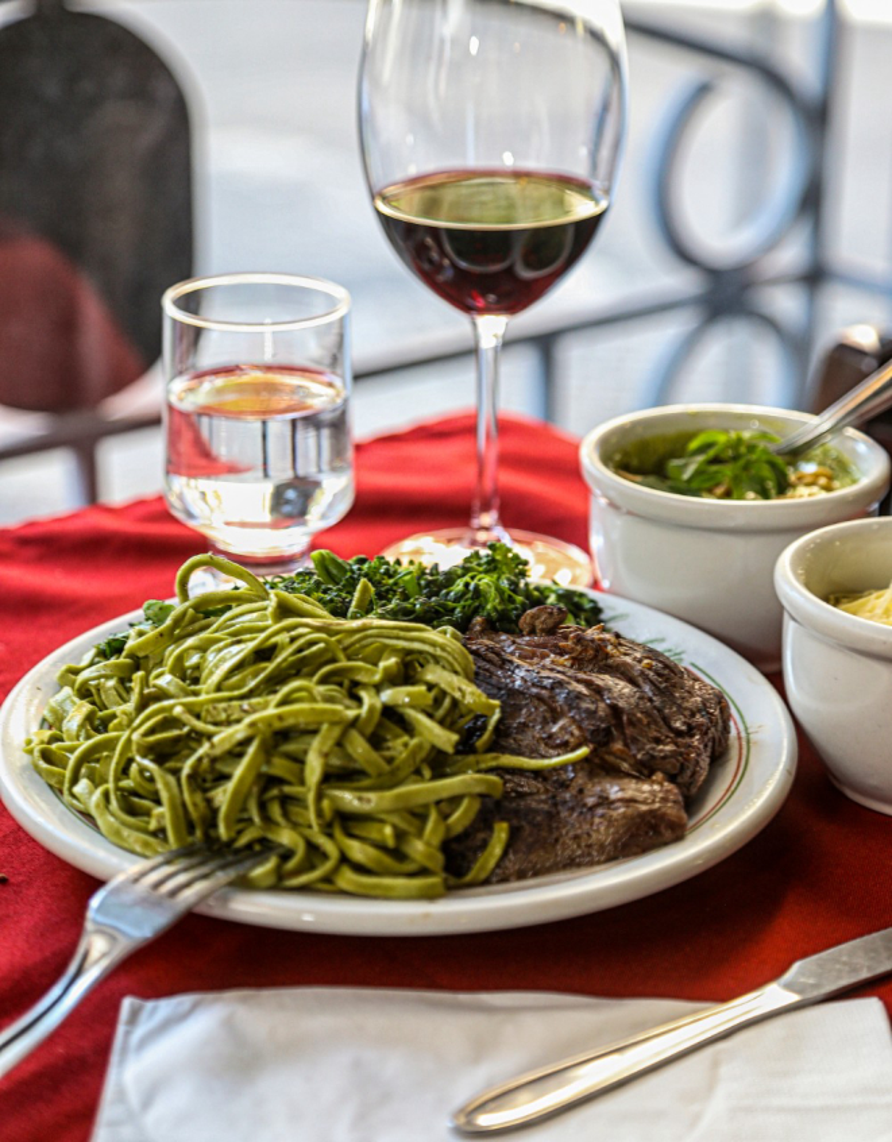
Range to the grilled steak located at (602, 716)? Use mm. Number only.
654
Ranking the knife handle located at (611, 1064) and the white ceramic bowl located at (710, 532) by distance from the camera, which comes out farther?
white ceramic bowl
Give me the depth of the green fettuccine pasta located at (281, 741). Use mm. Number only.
646
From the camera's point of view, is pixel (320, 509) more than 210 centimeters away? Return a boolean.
false
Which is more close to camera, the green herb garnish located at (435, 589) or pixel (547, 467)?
green herb garnish located at (435, 589)
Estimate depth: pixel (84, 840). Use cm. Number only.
63.0
